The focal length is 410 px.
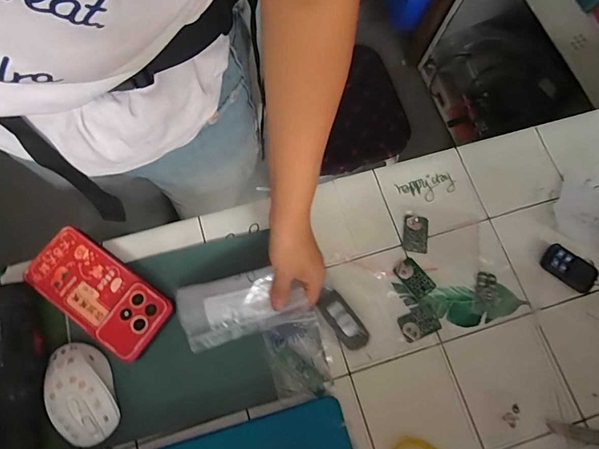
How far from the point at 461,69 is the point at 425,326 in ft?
3.450

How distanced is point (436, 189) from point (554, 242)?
15.3 cm

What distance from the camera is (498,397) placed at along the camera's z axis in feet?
1.570

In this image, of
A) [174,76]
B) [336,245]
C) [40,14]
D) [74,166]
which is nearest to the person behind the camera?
[40,14]

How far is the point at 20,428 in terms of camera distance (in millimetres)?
391

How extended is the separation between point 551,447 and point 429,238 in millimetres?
248

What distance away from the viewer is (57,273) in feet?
1.447

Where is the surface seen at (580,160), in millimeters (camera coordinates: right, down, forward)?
(365, -86, 551)

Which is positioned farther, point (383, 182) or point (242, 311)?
point (383, 182)

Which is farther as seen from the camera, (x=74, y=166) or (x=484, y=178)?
(x=484, y=178)

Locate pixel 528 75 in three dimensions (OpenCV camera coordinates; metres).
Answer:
(0.672, -0.445, 1.219)

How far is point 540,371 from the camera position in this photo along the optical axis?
1.604ft

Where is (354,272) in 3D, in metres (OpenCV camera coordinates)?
(0.064, 0.055, 0.495)

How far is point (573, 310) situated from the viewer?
50.6 cm

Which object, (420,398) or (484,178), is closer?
(420,398)

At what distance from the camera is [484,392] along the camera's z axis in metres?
0.479

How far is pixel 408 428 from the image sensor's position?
465 millimetres

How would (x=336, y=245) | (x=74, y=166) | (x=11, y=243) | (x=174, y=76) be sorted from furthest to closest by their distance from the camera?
(x=11, y=243)
(x=336, y=245)
(x=74, y=166)
(x=174, y=76)

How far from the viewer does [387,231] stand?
1.696ft

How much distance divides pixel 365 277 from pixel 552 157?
0.997 ft

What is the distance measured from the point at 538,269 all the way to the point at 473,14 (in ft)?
3.792

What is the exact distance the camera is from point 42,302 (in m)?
0.440

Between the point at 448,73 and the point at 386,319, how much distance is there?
107.4 centimetres
